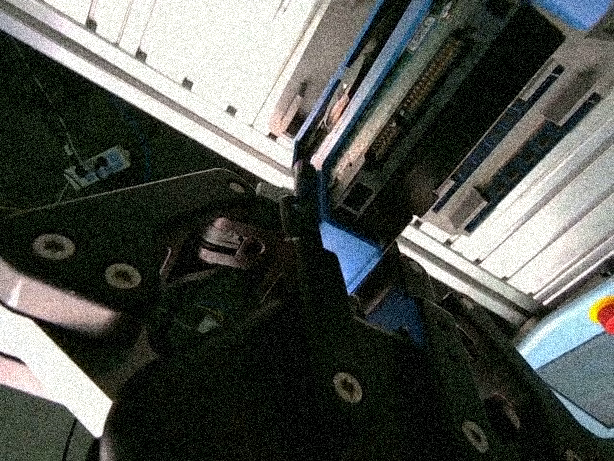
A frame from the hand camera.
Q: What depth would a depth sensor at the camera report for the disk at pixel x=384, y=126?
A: 4.7in
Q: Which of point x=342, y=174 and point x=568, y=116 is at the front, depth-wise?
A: Point x=342, y=174
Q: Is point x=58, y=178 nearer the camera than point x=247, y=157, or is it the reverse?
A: Point x=247, y=157
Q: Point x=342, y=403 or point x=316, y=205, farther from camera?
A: Point x=316, y=205
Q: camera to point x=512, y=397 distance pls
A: 3.7in
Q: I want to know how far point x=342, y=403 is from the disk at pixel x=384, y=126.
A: 3.4in
